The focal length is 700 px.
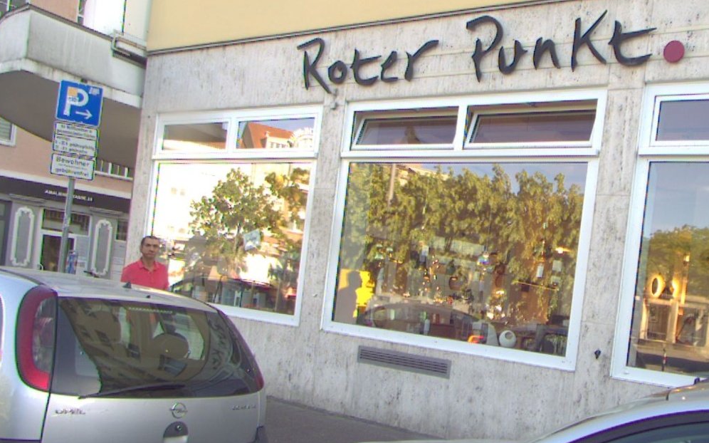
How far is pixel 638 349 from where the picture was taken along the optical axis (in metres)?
6.28

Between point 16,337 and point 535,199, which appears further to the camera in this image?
point 535,199

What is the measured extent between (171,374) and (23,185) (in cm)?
2515

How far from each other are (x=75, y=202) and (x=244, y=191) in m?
17.2

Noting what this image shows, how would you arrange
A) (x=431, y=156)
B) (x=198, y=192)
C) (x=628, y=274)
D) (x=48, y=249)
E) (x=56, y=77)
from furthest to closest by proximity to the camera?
(x=48, y=249), (x=198, y=192), (x=56, y=77), (x=431, y=156), (x=628, y=274)

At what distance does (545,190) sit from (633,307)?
21.6 ft

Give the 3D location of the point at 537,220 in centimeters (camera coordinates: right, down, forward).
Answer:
(325, -5, 1222)

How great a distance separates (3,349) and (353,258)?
5404mm

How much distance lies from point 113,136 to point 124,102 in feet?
9.65

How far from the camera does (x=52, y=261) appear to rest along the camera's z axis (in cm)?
3153

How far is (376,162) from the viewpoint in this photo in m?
8.23

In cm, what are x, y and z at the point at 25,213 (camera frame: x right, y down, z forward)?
(-1098, -11, 2685)

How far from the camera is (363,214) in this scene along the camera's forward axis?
8792 mm

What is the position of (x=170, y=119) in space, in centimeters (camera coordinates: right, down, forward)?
(-251, -133, 1089)

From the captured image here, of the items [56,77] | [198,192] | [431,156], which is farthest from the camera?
[198,192]

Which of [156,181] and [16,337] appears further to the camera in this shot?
[156,181]

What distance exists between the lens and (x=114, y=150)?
1578cm

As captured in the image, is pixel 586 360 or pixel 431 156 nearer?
pixel 586 360

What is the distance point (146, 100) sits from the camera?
1122 cm

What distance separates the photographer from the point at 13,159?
26831mm

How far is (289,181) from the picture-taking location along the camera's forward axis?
1643 centimetres

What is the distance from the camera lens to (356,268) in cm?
875

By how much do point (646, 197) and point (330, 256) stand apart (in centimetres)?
380
